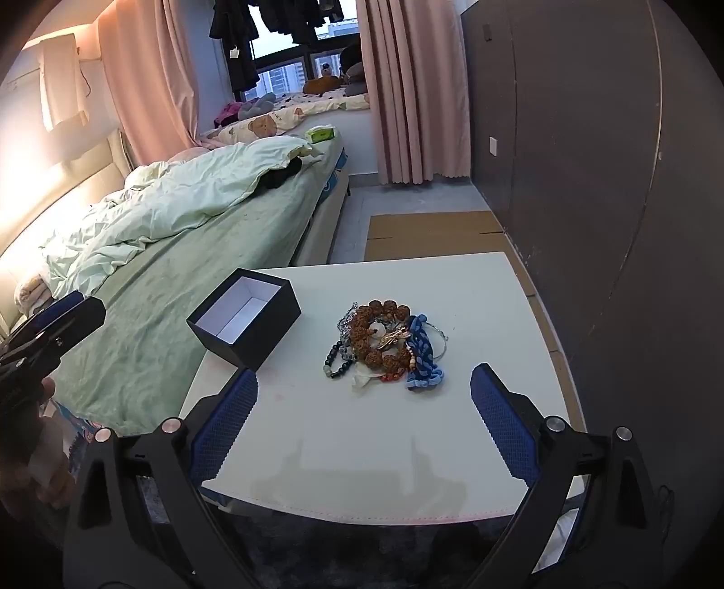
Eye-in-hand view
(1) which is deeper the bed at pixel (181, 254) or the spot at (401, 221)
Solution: Looks like the spot at (401, 221).
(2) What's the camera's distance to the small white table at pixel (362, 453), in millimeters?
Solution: Looks like 232 millimeters.
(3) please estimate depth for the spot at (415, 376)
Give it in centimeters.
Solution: The spot at (415, 376) sits about 26.7 centimeters away.
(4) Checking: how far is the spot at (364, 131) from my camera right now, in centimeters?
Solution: The spot at (364, 131) sits about 160.9 centimeters away.
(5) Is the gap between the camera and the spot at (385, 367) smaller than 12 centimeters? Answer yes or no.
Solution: No
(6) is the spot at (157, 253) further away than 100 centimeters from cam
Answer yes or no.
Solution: No
